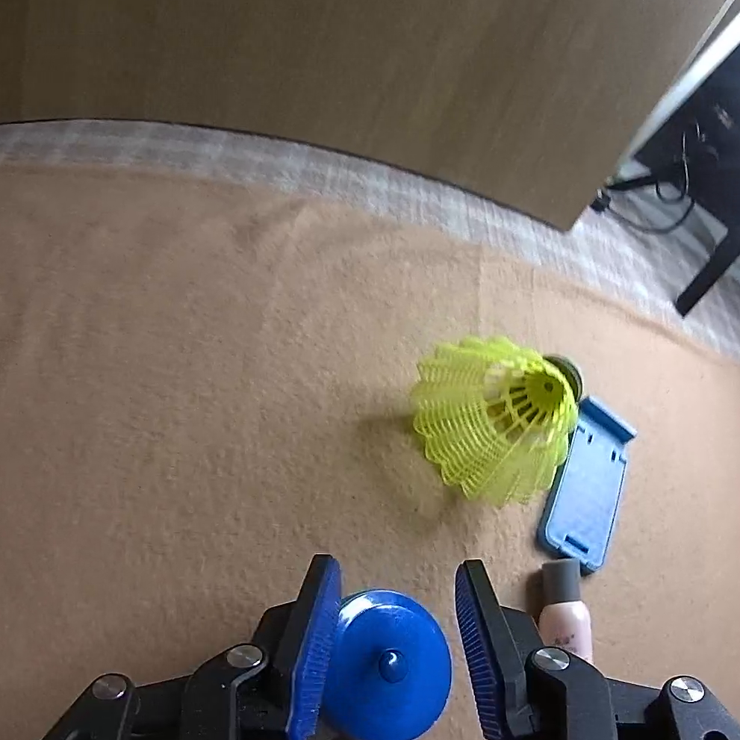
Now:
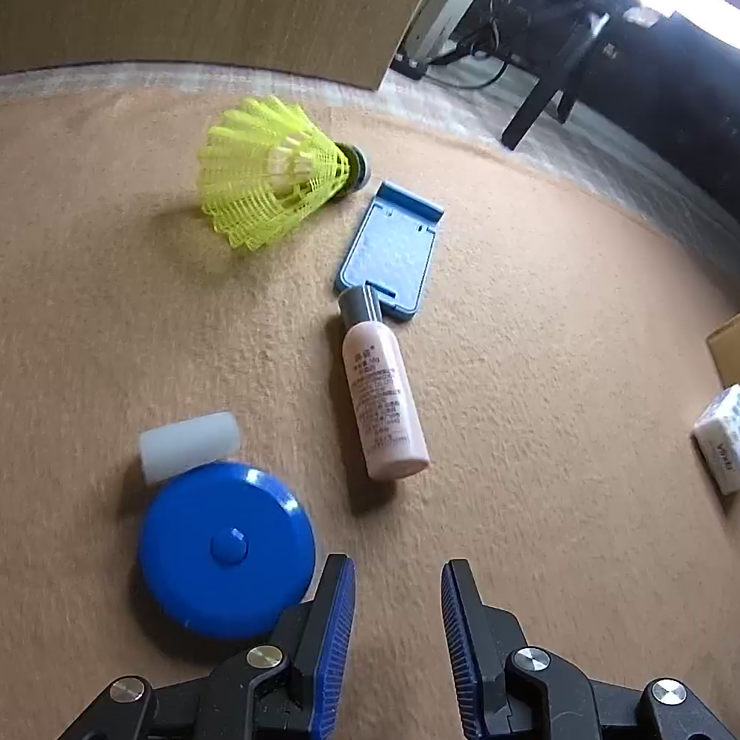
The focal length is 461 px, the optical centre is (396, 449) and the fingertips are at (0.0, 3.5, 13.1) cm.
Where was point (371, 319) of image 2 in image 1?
[573, 598]
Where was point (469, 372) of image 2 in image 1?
[629, 622]
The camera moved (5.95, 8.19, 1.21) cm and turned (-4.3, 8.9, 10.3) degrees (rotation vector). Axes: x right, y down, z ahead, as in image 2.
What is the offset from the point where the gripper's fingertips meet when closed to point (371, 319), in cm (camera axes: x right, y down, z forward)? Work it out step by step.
Same point in image 1: (573, 598)
Lens distortion: large, but it has little effect on this depth
Corrected for the turn = (573, 598) rotated by (4.3, -8.9, -10.3) degrees = (512, 529)
Shift in y = 529 - 319 = 210 px
Pixels from centre = 529 - 449 = 80 px
Depth = (focal length * move down - pixels from centre * move ahead) / shift = (461 * 8.19 - 80 * 1.21) / 210 = (3775.59 - 96.8) / 210 = 3678.79 / 210 = 17.5 cm
Right of the camera ~ -1.0 cm
Down from the camera ~ -5.1 cm
Offset = (right, down, depth) - fingertips = (-1.0, -5.1, 17.5) - (0.0, 3.5, 13.1) = (-1.0, -8.6, 4.4) cm
Would closing now pinch that exact spot? no
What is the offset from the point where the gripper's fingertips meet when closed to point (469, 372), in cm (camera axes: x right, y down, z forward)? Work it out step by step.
Same point in image 1: (629, 622)
Lens distortion: too large to triangulate
Depth ~ 19.6 cm
Right of the camera = (x - centre x) * depth / focal length = (469 - 396) * 19.6 / 461 = 3.1 cm
Down from the camera = (y - centre y) * depth / focal length = (372 - 449) * 19.6 / 461 = -3.3 cm
Offset = (right, down, depth) - fingertips = (3.1, -3.3, 19.6) - (0.0, 3.5, 13.1) = (3.1, -6.8, 6.5) cm
Would closing now pinch that exact spot? no
